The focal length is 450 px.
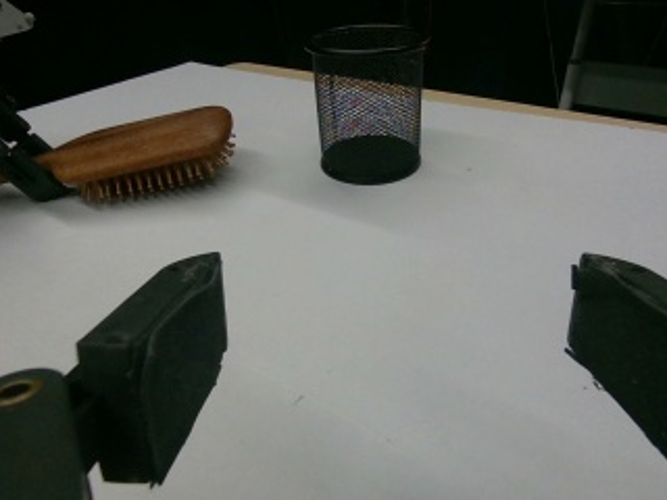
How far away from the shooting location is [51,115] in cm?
52.8

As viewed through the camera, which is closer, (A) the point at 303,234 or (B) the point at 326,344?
(B) the point at 326,344

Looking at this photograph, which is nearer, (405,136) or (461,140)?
(405,136)

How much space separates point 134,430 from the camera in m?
0.064

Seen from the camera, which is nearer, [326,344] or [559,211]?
[326,344]

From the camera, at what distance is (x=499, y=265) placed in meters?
0.259

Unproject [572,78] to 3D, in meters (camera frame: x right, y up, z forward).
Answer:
(0.791, 0.570, 1.451)

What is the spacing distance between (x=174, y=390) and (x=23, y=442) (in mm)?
23

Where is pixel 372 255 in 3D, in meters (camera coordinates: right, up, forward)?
(0.024, -0.003, 0.277)

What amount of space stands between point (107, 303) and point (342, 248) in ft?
0.451

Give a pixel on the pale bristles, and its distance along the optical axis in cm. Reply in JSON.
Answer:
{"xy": [159, 180], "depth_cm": 34.6}

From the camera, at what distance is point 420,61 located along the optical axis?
0.308 meters

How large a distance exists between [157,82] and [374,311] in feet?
1.699

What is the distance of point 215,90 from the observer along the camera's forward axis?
570 millimetres

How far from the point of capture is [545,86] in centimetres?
172.6

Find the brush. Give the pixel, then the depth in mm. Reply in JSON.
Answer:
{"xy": [126, 146], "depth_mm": 328}

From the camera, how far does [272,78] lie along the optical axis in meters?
0.601

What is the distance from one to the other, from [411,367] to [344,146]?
0.186 meters

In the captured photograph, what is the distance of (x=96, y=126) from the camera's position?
492 millimetres
